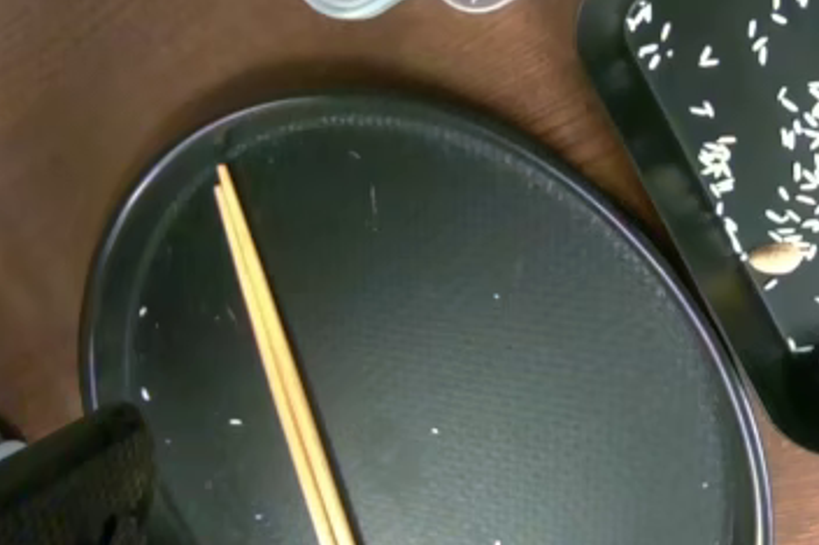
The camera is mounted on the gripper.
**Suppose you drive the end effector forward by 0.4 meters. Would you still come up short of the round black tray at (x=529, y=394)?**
No

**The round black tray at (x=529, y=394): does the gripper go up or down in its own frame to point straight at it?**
Down

